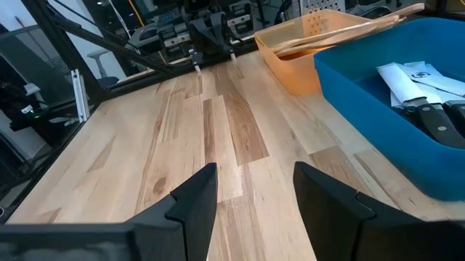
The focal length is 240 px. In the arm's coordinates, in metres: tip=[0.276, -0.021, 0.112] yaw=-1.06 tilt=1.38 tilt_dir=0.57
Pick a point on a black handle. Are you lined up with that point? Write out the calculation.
Black handle: pixel (439, 127)
Where the gripper would land, going straight down: below the image
Error right in the image ≈ 0.162 m
Error up in the image ≈ 0.110 m
Image right, in the arm's axes = (cos(yaw), sin(yaw)) = (cos(-1.06), sin(-1.06)) = (0.489, -0.872)
Image up, in the arm's axes = (-sin(yaw), cos(yaw)) = (0.872, 0.489)
Move = error right × image right + error up × image up = 0.162 × (0.489, -0.872) + 0.110 × (0.872, 0.489) = (0.175, -0.087) m
New position = tip + move = (0.276, -0.021) + (0.175, -0.087) = (0.451, -0.108) m
Length of the move = √(0.175² + (-0.087)²) = 0.195 m
Lined up (within 0.02 m)? 0.195 ≥ 0.02, so no
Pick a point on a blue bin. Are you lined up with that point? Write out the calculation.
Blue bin: pixel (426, 40)
Where the gripper would land, going straight down: below the image
Error right in the image ≈ 0.263 m
Error up in the image ≈ 0.292 m
Image right, in the arm's axes = (cos(yaw), sin(yaw)) = (cos(-1.06), sin(-1.06)) = (0.489, -0.872)
Image up, in the arm's axes = (-sin(yaw), cos(yaw)) = (0.872, 0.489)
Move = error right × image right + error up × image up = 0.263 × (0.489, -0.872) + 0.292 × (0.872, 0.489) = (0.383, -0.087) m
New position = tip + move = (0.276, -0.021) + (0.383, -0.087) = (0.659, -0.108) m
Length of the move = √(0.383² + (-0.087)²) = 0.393 m
Lined up (within 0.02 m)? 0.393 ≥ 0.02, so no
